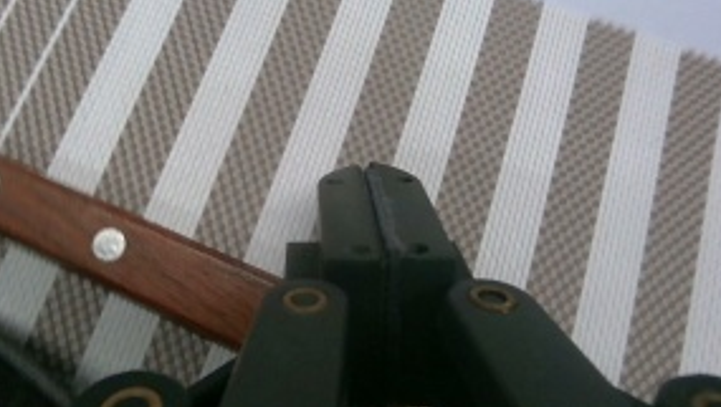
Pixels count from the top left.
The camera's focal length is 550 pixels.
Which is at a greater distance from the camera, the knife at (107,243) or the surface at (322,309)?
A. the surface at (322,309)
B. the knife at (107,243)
B. the knife at (107,243)
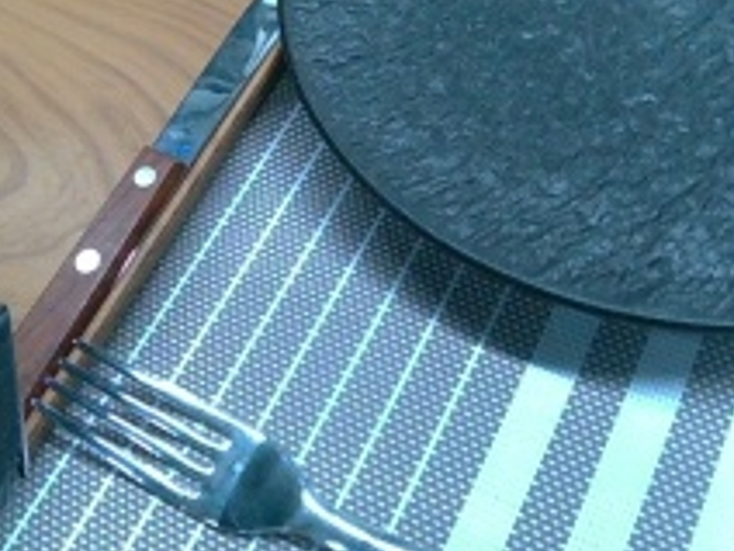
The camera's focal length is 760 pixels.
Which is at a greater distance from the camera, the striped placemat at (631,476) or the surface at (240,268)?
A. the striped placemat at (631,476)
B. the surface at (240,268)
B. the surface at (240,268)
